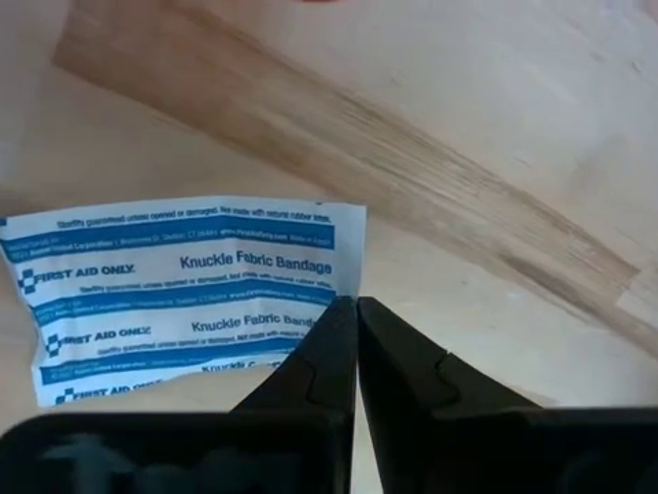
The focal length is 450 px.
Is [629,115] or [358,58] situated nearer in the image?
[358,58]

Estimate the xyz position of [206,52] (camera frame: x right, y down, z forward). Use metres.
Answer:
(-0.027, -0.042, 0.096)

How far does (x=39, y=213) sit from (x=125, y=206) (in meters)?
0.019

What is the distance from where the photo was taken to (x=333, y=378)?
67 millimetres

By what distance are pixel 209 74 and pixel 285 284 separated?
5.5cm

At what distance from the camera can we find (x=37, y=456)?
0.033m

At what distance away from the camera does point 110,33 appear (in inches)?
3.56

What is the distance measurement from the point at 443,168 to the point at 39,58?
97mm

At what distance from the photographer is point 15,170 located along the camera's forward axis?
0.097 meters

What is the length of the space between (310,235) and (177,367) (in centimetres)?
5.3

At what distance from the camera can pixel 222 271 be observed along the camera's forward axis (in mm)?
116

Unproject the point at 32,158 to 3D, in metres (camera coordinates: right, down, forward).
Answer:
(-0.065, -0.019, 0.097)

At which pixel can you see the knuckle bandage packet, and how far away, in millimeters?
(181,302), 117 millimeters

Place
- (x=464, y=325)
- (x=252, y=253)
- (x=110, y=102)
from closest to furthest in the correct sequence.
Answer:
1. (x=110, y=102)
2. (x=252, y=253)
3. (x=464, y=325)

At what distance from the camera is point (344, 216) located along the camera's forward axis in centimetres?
11.8

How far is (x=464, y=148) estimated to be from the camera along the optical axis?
0.396 ft

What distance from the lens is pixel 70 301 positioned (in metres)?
0.111

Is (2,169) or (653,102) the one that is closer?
(2,169)
